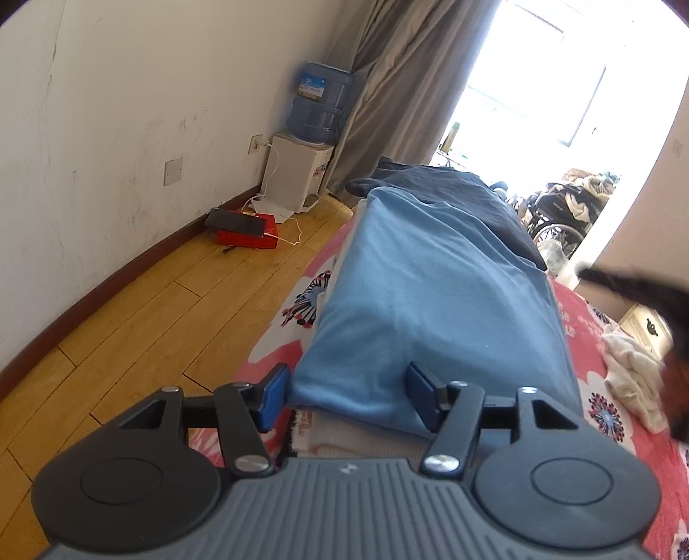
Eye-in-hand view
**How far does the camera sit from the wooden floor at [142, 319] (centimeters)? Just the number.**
83.2

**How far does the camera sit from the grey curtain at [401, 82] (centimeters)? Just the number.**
135.4

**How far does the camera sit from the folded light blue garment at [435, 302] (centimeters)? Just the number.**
20.9

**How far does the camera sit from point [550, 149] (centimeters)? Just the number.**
259.4

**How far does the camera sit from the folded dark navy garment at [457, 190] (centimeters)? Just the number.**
49.5

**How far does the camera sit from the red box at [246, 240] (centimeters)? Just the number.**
122.3

